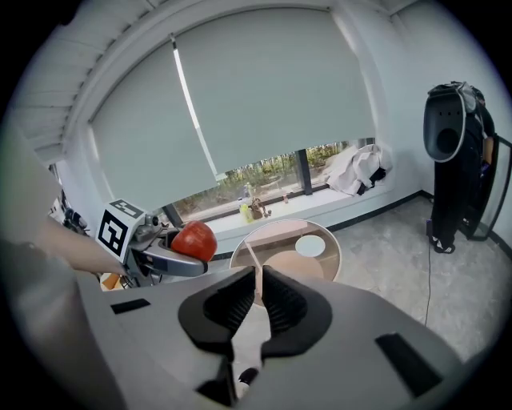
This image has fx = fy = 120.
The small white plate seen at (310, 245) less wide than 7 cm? no
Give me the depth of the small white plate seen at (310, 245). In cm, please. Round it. Roughly 64 cm.
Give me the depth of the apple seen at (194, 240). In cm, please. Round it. I'd say 17 cm.
